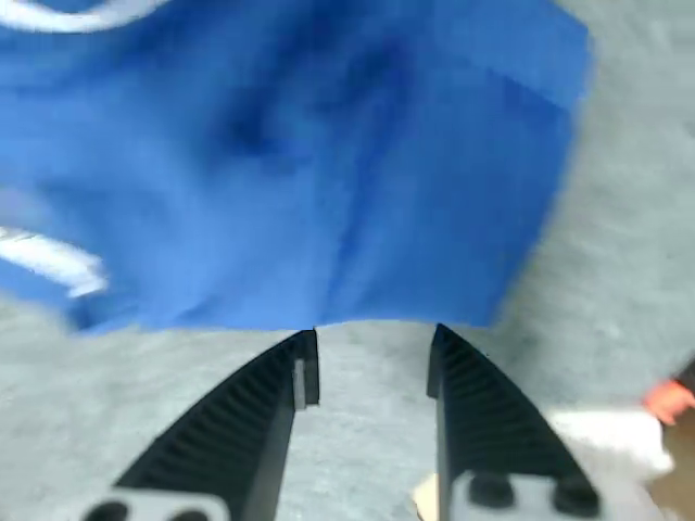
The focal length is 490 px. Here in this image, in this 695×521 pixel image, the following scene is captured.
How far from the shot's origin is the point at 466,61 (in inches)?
5.91

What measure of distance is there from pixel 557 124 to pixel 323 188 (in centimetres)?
8.0

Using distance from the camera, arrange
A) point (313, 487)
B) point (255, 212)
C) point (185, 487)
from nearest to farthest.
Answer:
1. point (185, 487)
2. point (255, 212)
3. point (313, 487)

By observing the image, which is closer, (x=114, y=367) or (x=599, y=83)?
(x=599, y=83)

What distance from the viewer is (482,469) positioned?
82 mm

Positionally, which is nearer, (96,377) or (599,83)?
(599,83)

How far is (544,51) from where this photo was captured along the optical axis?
151mm

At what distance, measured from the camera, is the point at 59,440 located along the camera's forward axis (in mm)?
209

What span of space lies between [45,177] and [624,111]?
188 mm

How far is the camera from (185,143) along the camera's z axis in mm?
151

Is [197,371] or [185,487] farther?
[197,371]

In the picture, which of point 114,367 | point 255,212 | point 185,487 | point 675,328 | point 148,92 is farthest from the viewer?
point 675,328

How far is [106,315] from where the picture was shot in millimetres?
180

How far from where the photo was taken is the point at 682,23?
15.1cm

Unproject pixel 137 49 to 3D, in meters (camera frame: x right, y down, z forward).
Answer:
(-0.059, -0.060, 0.139)

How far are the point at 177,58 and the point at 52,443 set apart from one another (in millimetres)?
170

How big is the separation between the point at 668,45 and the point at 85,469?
0.916 feet

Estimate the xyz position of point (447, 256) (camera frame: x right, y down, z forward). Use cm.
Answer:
(3.8, -0.2, 18.4)

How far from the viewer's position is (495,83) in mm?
154

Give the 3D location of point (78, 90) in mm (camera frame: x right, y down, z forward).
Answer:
(-77, -49, 142)

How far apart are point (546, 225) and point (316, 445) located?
5.51 inches

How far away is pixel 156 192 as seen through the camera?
15.9 centimetres
